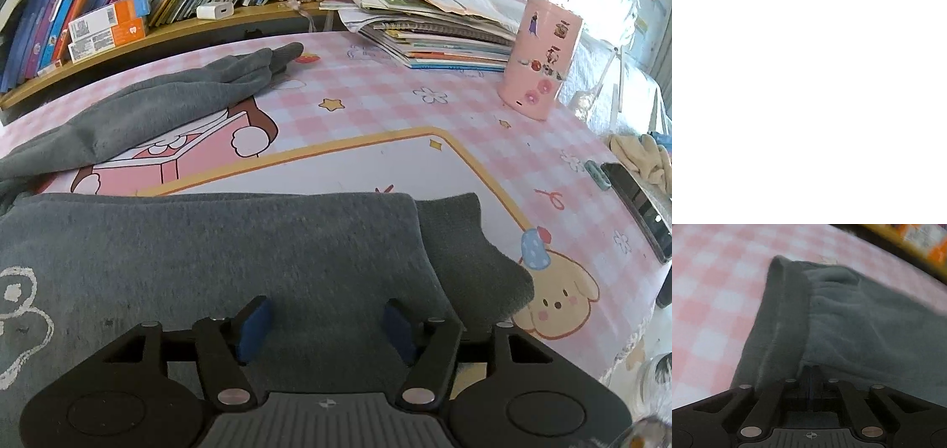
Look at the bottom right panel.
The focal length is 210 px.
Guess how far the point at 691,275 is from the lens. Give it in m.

0.179 m

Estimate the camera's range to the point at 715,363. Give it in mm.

145 mm

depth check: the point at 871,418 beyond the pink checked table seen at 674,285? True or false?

false

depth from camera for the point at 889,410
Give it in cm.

7.3 cm

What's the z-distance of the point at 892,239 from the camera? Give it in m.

0.417 m

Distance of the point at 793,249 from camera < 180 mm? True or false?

false

